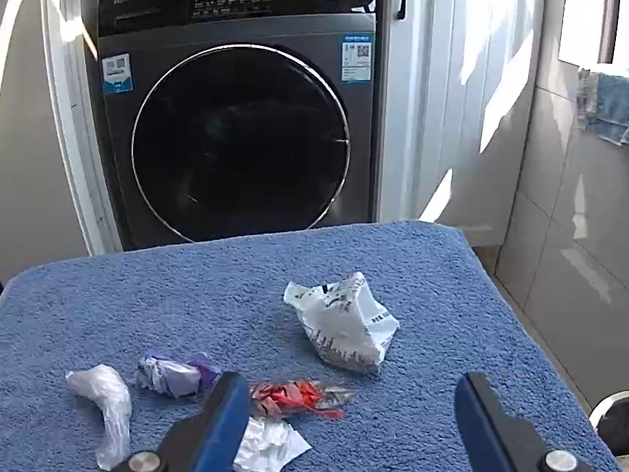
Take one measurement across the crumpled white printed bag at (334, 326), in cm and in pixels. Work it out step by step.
Real span ≈ 6.6 cm
Edges: (311, 343), (374, 297)
Span in the image = √((374 - 311)² + (343 - 297)²) = 78 px
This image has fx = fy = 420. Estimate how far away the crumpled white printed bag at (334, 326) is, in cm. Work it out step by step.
Depth = focal length × real span / span in the image = 420 × 6.6 / 78 = 35.5 cm
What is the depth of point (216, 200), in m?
0.90
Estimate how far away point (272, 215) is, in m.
0.94
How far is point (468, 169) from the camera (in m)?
1.05
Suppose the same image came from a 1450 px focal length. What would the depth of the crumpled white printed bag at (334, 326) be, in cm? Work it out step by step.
Depth = focal length × real span / span in the image = 1450 × 6.6 / 78 = 122.7 cm
